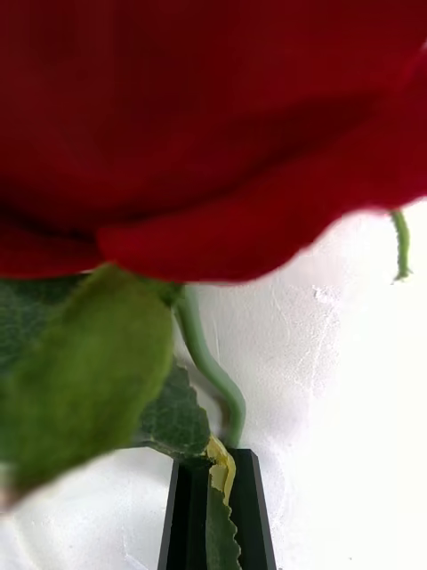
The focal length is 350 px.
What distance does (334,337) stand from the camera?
3.62 inches

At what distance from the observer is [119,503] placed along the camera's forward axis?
10.5cm

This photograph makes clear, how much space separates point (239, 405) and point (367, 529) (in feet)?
0.19

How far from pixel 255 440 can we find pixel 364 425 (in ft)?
0.10

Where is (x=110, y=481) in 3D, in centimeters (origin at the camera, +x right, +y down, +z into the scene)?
(-2.9, 5.8, 10.3)

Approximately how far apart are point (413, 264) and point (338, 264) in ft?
0.06

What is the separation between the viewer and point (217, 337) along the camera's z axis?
0.303 feet

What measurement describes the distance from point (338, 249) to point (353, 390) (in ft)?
0.13

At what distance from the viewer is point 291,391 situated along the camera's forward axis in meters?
0.10

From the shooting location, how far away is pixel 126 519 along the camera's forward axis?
0.11m

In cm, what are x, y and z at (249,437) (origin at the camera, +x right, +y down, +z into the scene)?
(1.1, 4.2, 9.8)

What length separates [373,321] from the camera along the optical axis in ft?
0.30

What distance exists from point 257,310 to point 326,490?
5.9cm

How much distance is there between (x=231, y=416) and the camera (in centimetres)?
9.5

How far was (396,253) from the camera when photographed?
8.8 cm

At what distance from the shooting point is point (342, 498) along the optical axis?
102mm

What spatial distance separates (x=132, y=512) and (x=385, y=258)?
103mm

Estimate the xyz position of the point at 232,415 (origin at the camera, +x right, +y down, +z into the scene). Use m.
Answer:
(0.006, 0.035, 0.095)
